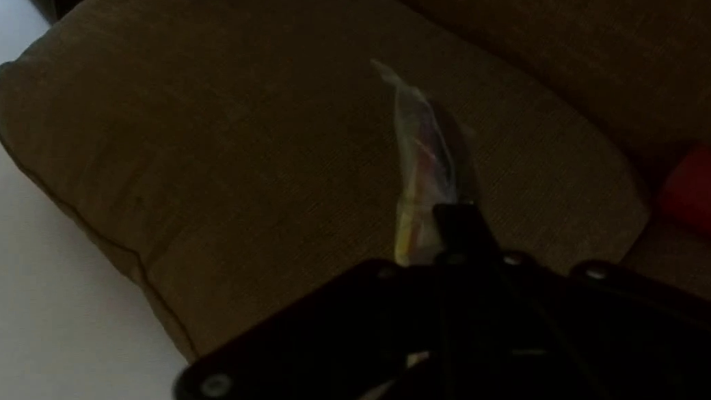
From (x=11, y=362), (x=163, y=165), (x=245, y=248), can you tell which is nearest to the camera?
(x=245, y=248)

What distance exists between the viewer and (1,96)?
0.561 meters

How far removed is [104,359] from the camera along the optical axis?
1.847 ft

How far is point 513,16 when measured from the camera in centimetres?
53.7

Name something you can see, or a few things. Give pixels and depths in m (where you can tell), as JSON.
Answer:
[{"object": "backrest", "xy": [595, 23], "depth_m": 0.478}, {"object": "glasses", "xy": [423, 189]}, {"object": "pale wall", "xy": [22, 278], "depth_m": 0.607}]

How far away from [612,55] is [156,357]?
1.881 ft

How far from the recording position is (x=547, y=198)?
464mm

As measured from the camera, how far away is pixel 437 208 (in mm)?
163

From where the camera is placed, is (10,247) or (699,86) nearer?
(699,86)

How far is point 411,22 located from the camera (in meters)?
0.613

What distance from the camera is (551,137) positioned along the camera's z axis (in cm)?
50.4

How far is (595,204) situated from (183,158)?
15.39 inches

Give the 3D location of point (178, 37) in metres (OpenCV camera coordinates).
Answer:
(-0.190, -0.175, 0.536)

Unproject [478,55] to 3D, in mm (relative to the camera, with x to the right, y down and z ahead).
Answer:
(143, -169, 576)

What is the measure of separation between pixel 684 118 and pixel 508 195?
182 mm

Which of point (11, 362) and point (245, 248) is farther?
point (11, 362)

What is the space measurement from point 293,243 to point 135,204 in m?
0.172

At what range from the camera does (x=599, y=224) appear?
463 millimetres
